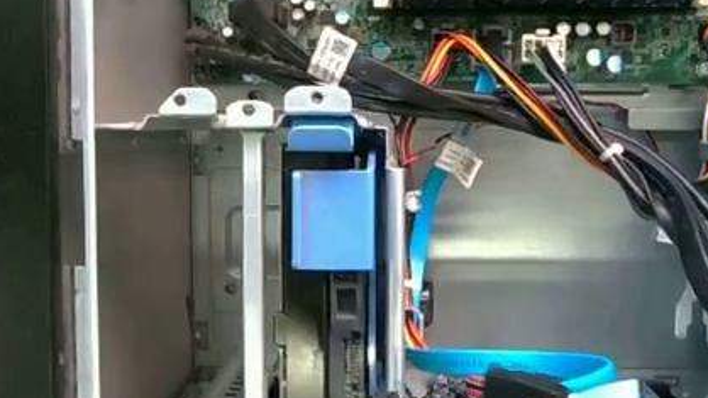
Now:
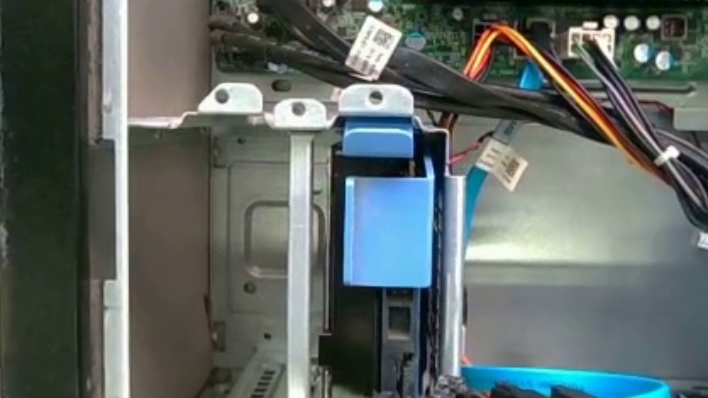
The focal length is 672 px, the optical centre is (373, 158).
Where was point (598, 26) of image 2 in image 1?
[550, 32]
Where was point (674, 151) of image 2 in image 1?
[619, 147]
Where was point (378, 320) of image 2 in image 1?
[327, 302]
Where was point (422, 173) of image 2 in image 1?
[364, 166]
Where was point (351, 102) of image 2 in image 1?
[295, 102]
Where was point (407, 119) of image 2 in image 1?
[346, 117]
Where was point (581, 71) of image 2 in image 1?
[534, 76]
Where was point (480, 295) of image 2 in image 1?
[449, 290]
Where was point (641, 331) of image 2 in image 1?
[605, 323]
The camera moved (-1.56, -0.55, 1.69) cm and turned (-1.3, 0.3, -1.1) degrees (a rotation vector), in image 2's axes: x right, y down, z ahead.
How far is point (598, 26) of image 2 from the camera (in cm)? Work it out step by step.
Match in image 1: (550, 32)
Lens distortion: small
Corrected for the turn = (550, 32) rotated by (1.3, -0.3, 1.1) degrees = (550, 20)
Shift in x = 550 − 598 = -48 px
Pixels from centre = 550 − 373 = 177 px
Depth = (focal length × move right − pixels from centre × move ahead) / shift = (672 × (-1.56) − 177 × 1.69) / (-48) = (-1048.32 − 299.13) / (-48) = -1347.45 / (-48) = 28.1 cm
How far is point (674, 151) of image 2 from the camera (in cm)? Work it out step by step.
Match in image 1: (619, 147)
Lens distortion: small
Corrected for the turn = (619, 147) rotated by (1.3, -0.3, 1.1) degrees = (615, 136)
Shift in x = 615 − 674 = -59 px
Pixels from centre = 615 − 373 = 242 px
Depth = (focal length × move right − pixels from centre × move ahead) / shift = (672 × (-1.56) − 242 × 1.69) / (-59) = (-1048.32 − 408.98) / (-59) = -1457.3 / (-59) = 24.7 cm
